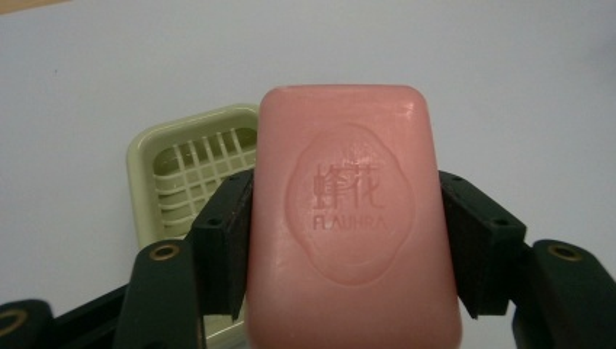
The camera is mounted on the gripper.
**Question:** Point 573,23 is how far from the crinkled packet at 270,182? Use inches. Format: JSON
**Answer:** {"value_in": null}

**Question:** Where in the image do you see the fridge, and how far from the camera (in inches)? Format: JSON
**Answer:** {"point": null, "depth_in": null}

